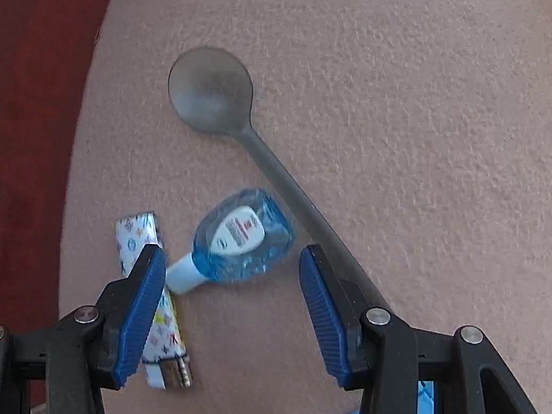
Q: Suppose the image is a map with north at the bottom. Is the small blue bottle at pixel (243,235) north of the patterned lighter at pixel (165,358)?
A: No.
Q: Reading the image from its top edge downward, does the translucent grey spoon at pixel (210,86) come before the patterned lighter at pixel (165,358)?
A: Yes.
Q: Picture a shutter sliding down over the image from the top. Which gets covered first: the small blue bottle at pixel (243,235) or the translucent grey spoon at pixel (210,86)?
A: The translucent grey spoon.
